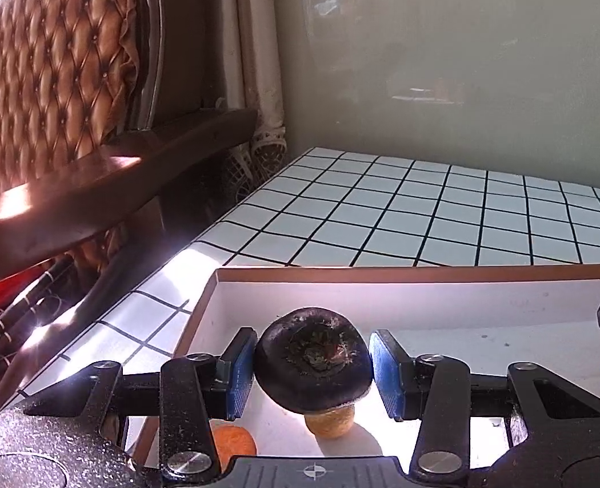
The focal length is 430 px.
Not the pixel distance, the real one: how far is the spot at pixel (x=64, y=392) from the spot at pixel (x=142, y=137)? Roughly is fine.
40 centimeters

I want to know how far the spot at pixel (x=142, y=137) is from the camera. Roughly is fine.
43 centimeters

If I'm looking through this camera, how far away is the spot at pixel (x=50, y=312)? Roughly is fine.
46 centimeters

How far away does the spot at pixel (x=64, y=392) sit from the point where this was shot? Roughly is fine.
8 centimeters

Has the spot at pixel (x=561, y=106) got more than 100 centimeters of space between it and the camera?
no

